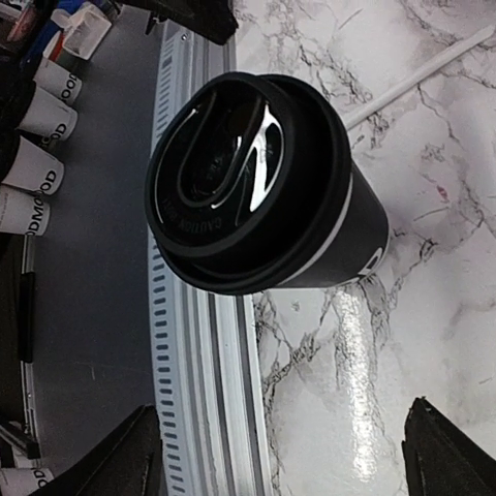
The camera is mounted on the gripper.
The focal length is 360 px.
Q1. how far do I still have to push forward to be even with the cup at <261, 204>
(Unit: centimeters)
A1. 3.8 cm

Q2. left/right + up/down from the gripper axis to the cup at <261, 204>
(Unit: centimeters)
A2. 0.6 cm left, then 5.3 cm up

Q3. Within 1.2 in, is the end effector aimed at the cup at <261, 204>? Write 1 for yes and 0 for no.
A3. 0

